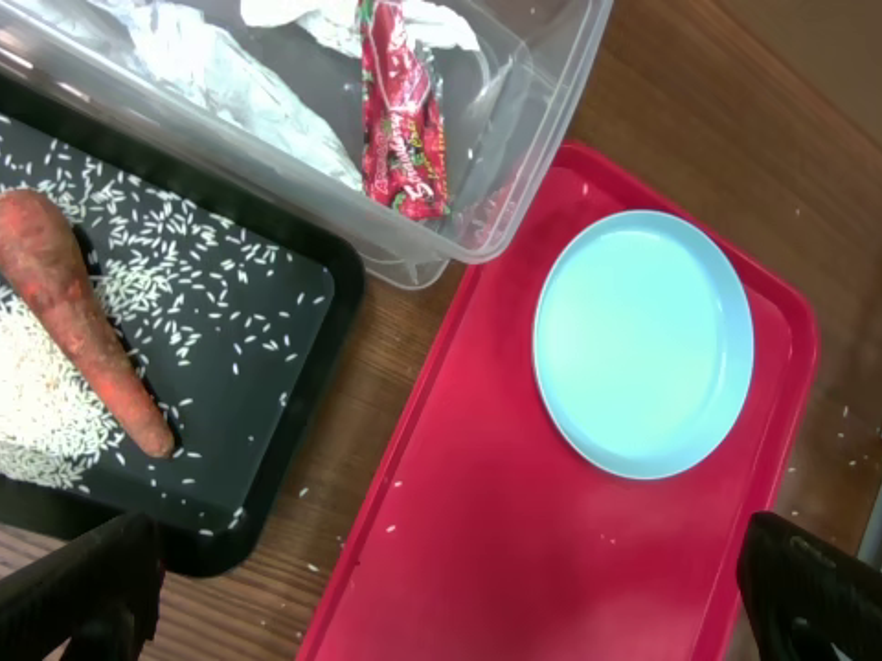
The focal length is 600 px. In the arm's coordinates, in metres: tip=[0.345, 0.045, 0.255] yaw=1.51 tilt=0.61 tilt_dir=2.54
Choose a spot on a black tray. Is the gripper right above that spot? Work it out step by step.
Black tray: at (247, 428)
Going straight down, the gripper lands at: (296, 415)
Error right in the image ≈ -0.026 m
Error up in the image ≈ -0.008 m
Image right, in the arm's axes = (cos(yaw), sin(yaw)) = (cos(1.51), sin(1.51)) = (0.061, 0.998)
Image up, in the arm's axes = (-sin(yaw), cos(yaw)) = (-0.998, 0.061)
Move = error right × image right + error up × image up = -0.026 × (0.061, 0.998) + (-0.008) × (-0.998, 0.061) = (0.006, -0.026) m
Goal = tip + move = (0.345, 0.045) + (0.006, -0.026) = (0.351, 0.019) m
Distance to move = √(0.006² + (-0.026)²) = 0.027 m
Lined up (within 0.02 m)? 0.027 ≥ 0.02, so no
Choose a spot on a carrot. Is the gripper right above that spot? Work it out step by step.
Carrot: at (26, 237)
Going straight down, the gripper lands at: (296, 415)
Error right in the image ≈ -0.125 m
Error up in the image ≈ 0.085 m
Image right, in the arm's axes = (cos(yaw), sin(yaw)) = (cos(1.51), sin(1.51)) = (0.061, 0.998)
Image up, in the arm's axes = (-sin(yaw), cos(yaw)) = (-0.998, 0.061)
Move = error right × image right + error up × image up = -0.125 × (0.061, 0.998) + 0.085 × (-0.998, 0.061) = (-0.092, -0.120) m
Goal = tip + move = (0.345, 0.045) + (-0.092, -0.120) = (0.253, -0.075) m
Distance to move = √((-0.092)² + (-0.120)²) = 0.151 m
Lined up (within 0.02 m)? 0.151 ≥ 0.02, so no
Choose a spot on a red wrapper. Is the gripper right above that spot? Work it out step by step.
Red wrapper: at (403, 164)
Going straight down, the gripper lands at: (296, 415)
Error right in the image ≈ 0.057 m
Error up in the image ≈ 0.149 m
Image right, in the arm's axes = (cos(yaw), sin(yaw)) = (cos(1.51), sin(1.51)) = (0.061, 0.998)
Image up, in the arm's axes = (-sin(yaw), cos(yaw)) = (-0.998, 0.061)
Move = error right × image right + error up × image up = 0.057 × (0.061, 0.998) + 0.149 × (-0.998, 0.061) = (-0.145, 0.066) m
Goal = tip + move = (0.345, 0.045) + (-0.145, 0.066) = (0.200, 0.111) m
Distance to move = √((-0.145)² + 0.066²) = 0.159 m
Lined up (within 0.02 m)? 0.159 ≥ 0.02, so no
